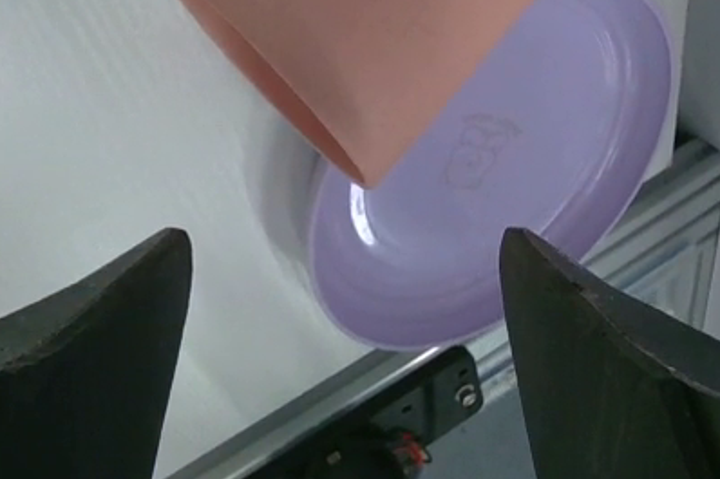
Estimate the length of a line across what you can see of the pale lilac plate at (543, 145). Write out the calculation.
Actual size: about 19.7 cm
Opposite edges: (326, 309), (668, 38)
Size in the image = sqrt((668 - 326)^2 + (309 - 38)^2) = 436 px
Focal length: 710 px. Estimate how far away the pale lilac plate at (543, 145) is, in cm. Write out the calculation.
Depth = focal length * actual size / size in the image = 710 * 19.7 / 436 = 32.1 cm
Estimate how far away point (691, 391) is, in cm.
6.9
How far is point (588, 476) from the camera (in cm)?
9.4
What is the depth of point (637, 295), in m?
0.495
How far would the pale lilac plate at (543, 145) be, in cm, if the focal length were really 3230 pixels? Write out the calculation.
Depth = focal length * actual size / size in the image = 3230 * 19.7 / 436 = 145.9 cm
